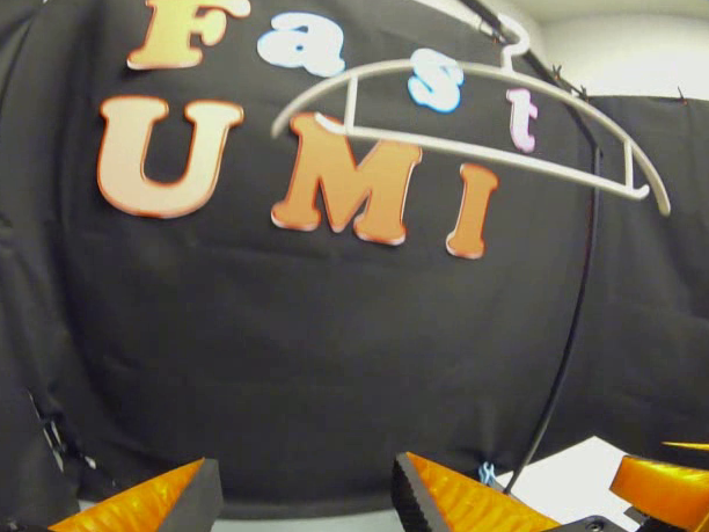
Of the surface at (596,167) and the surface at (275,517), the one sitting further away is the surface at (275,517).
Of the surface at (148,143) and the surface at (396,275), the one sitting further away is the surface at (396,275).
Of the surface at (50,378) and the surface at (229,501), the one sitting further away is the surface at (229,501).
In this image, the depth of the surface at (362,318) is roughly 906 millimetres.
